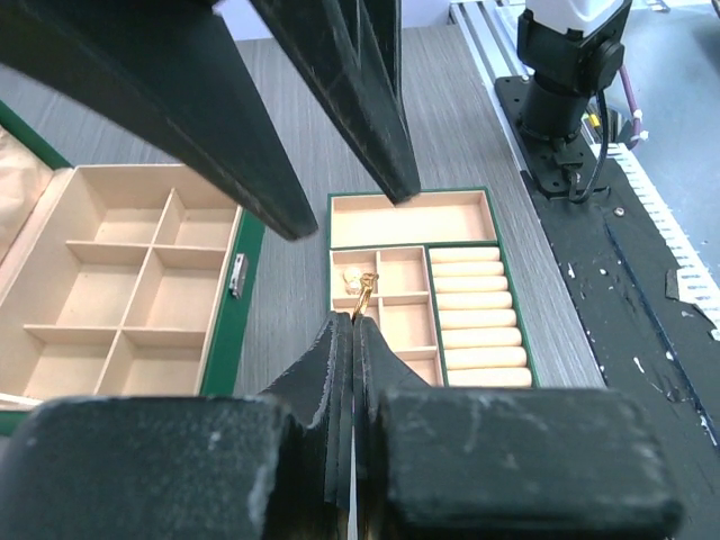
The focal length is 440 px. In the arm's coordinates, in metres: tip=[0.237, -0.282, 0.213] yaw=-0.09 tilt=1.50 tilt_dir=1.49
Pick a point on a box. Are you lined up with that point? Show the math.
Box: at (443, 306)
Going straight down, the gripper lands at: (373, 460)
Offset right in the picture ≈ 0.059 m
Offset up in the picture ≈ 0.114 m
Picture right, in the arm's axes = (cos(yaw), sin(yaw)) = (cos(-0.09), sin(-0.09)) = (0.996, -0.090)
Picture up, in the arm's axes = (-sin(yaw), cos(yaw)) = (0.090, 0.996)
Move = offset right × picture right + offset up × picture up = 0.059 × (0.996, -0.090) + 0.114 × (0.090, 0.996) = (0.069, 0.108) m
New position = tip + move = (0.237, -0.282) + (0.069, 0.108) = (0.306, -0.174) m
Distance to move = √(0.069² + 0.108²) = 0.128 m
Lined up (within 0.02 m)? 0.128 ≥ 0.02, so no
